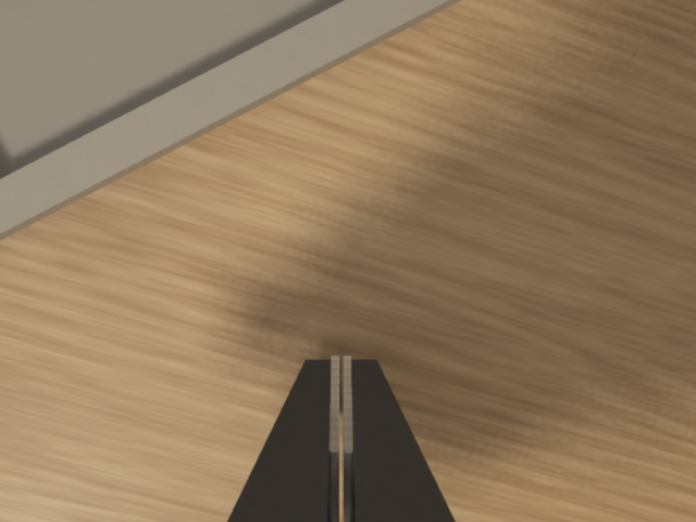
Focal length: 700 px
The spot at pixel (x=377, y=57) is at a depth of 131 millimetres.
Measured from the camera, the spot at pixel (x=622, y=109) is 137 millimetres away.
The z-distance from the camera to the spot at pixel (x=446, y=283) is 138 millimetres.
